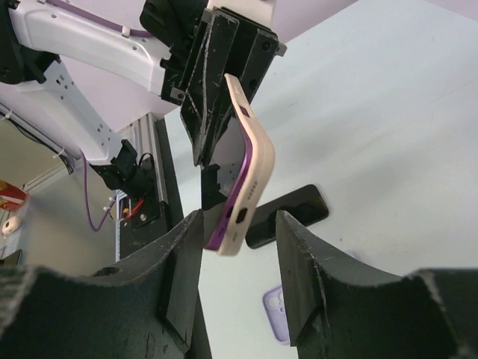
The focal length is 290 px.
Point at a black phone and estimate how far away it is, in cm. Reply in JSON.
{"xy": [304, 203], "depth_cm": 49.4}
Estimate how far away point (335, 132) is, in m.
0.56
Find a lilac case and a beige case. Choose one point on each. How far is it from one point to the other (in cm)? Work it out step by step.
Lilac case: at (272, 299), depth ≈ 43.1 cm
Beige case: at (263, 160), depth ≈ 14.8 cm
Difference across the image ≈ 18.8 cm
Depth difference = 43.1 − 14.8 = 28.3 cm
Distance = √(difference across the image² + depth difference²) = √(18.8² + 28.3²) = 34.0 cm
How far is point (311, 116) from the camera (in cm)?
61.0
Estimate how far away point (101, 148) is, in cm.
53.1
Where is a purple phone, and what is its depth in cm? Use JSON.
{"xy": [222, 176], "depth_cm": 19.8}
